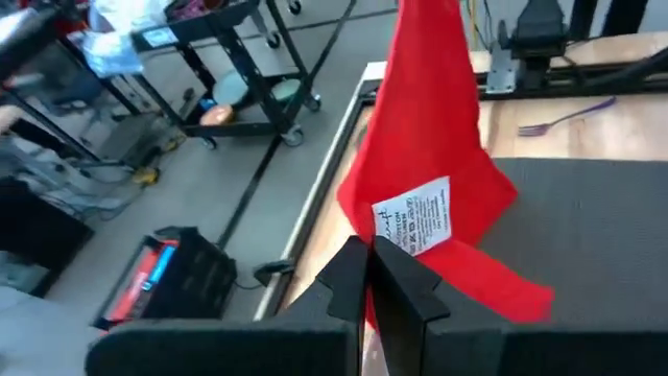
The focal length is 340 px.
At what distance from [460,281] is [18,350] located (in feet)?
8.580

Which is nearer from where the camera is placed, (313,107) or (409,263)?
(409,263)

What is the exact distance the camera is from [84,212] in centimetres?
247.5

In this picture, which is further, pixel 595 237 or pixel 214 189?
pixel 214 189

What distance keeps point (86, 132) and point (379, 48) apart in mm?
2813

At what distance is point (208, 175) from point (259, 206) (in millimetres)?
577

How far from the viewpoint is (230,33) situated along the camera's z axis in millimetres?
1518

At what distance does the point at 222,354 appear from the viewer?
0.035m

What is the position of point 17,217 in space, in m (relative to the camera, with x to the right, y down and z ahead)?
(-1.817, 0.153, 1.901)

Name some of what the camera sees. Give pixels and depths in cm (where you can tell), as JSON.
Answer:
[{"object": "purple fork", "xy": [539, 130], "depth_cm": 63.0}, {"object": "white care label", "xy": [415, 217]}]

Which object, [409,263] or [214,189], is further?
[214,189]

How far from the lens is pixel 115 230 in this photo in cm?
222.7

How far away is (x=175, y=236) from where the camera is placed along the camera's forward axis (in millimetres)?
1324

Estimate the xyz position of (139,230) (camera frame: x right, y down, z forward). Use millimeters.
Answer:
(-1260, 251, 2141)

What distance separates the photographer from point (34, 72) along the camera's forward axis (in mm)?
2387

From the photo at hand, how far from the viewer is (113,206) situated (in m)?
2.407

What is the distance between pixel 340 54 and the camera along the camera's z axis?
8.694ft

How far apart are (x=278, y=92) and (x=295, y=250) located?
68.88 inches
